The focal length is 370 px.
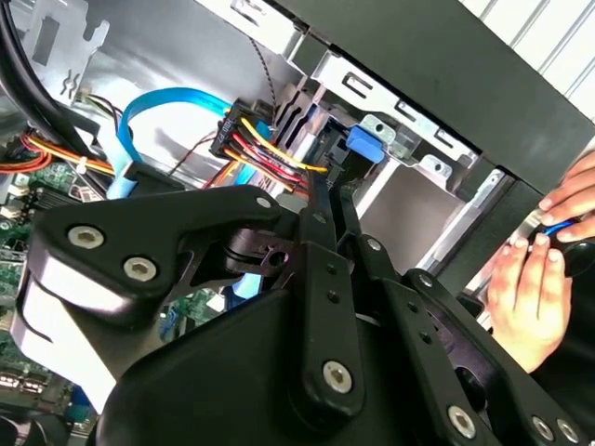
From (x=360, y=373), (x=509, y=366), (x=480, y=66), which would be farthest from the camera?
(x=480, y=66)

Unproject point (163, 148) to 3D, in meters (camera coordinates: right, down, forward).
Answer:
(-0.112, -0.061, 0.307)

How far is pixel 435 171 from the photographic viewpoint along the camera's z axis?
0.173 meters

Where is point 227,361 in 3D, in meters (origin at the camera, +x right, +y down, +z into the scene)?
(-0.012, 0.025, 0.065)

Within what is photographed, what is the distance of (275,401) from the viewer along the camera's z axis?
0.062 meters

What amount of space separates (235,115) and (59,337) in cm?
11.0

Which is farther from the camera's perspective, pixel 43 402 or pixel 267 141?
pixel 43 402

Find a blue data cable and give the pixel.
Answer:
(165, 96)

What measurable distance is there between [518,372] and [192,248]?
0.086 meters

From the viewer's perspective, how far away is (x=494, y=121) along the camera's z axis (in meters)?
0.150

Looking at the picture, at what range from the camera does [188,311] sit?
349 millimetres

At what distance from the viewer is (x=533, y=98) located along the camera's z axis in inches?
5.81

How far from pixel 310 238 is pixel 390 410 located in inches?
1.95

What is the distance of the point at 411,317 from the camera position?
3.49 inches

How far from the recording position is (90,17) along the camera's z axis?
20.9 cm

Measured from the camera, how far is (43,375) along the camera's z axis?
1.173 feet

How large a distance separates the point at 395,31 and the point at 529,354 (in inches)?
16.35

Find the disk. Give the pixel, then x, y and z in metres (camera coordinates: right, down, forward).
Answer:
(358,149), at (0.027, -0.031, 0.159)

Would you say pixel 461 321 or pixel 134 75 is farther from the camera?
pixel 134 75
